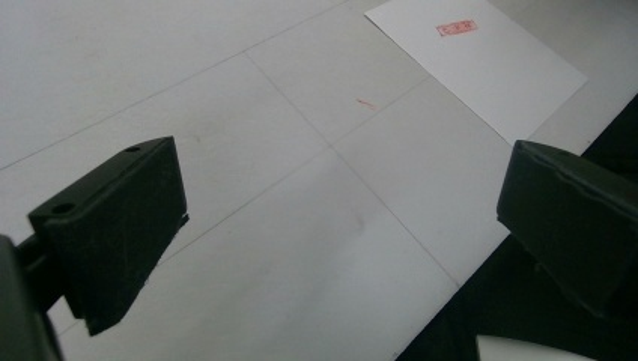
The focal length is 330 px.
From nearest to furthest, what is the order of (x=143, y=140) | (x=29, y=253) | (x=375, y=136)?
1. (x=29, y=253)
2. (x=143, y=140)
3. (x=375, y=136)

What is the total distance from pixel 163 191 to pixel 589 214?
0.093 metres

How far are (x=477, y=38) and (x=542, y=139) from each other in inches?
3.74

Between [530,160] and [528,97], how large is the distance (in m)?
0.200

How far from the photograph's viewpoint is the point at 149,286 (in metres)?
0.155

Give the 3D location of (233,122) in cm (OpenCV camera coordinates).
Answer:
(-5.2, -3.5, 19.8)

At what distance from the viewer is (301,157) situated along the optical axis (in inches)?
7.66

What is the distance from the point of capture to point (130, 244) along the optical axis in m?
0.068

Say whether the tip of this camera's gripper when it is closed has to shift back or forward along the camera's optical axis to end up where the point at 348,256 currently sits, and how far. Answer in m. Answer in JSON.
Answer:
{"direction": "forward", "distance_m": 0.066}

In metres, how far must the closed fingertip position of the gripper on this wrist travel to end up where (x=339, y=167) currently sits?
0.088

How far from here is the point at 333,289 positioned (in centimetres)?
16.6

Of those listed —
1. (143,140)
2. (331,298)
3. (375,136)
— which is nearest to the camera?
(331,298)

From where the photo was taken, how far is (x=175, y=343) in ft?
0.482

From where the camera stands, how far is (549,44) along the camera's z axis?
0.266 meters

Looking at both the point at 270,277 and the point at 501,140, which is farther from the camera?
the point at 501,140

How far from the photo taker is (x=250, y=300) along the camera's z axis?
0.520 ft

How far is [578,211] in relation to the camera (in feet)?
0.216

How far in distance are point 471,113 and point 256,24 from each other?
0.540ft

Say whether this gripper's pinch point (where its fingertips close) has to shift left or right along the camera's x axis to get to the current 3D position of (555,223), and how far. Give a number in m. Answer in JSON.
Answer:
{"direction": "right", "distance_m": 0.047}

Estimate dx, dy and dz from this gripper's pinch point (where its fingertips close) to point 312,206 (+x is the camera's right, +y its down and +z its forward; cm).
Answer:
(-0.9, 1.9, 7.5)

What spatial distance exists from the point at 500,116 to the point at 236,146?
0.593 ft

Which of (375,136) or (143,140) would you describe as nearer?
(143,140)

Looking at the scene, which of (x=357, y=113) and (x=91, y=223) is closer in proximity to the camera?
(x=91, y=223)

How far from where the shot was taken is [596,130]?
0.770 feet

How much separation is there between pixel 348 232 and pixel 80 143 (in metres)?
0.157

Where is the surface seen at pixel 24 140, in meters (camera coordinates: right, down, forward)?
(-0.161, -0.022, 0.177)

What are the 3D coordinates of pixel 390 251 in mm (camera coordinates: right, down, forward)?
(39, 39, 178)
